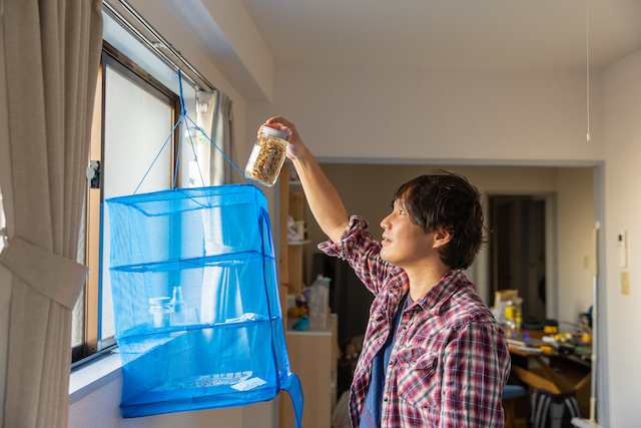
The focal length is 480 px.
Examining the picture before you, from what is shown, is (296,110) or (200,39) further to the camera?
(296,110)

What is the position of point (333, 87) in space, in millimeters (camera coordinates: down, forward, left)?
(-855, 3229, -85)

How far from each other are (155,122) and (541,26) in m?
2.08

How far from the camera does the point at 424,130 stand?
10.6ft

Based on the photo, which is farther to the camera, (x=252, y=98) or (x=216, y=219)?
(x=252, y=98)

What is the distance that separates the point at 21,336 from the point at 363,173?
3436 mm

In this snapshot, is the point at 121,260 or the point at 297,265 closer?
the point at 121,260

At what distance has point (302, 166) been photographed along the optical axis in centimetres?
155

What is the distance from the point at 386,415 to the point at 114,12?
1323 mm

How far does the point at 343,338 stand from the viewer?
4.07 metres

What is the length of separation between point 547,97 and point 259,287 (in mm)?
2723

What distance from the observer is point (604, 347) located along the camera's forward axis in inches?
128

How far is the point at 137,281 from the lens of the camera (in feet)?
4.63

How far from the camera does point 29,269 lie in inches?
34.5

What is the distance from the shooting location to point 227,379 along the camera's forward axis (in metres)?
1.39

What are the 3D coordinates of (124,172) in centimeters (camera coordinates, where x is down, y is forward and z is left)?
(-17, 192, 79)

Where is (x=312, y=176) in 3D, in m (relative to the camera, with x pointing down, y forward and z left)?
(-0.12, 1.55, 0.02)

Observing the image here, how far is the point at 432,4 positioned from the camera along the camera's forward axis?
2.34m

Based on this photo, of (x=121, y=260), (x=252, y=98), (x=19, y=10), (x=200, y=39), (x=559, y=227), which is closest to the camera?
(x=19, y=10)

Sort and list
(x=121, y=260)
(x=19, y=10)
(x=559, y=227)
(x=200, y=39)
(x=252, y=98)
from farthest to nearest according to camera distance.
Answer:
(x=559, y=227), (x=252, y=98), (x=200, y=39), (x=121, y=260), (x=19, y=10)

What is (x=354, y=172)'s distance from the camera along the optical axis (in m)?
4.12

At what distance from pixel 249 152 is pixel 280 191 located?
1.13 ft

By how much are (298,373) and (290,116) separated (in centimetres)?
175
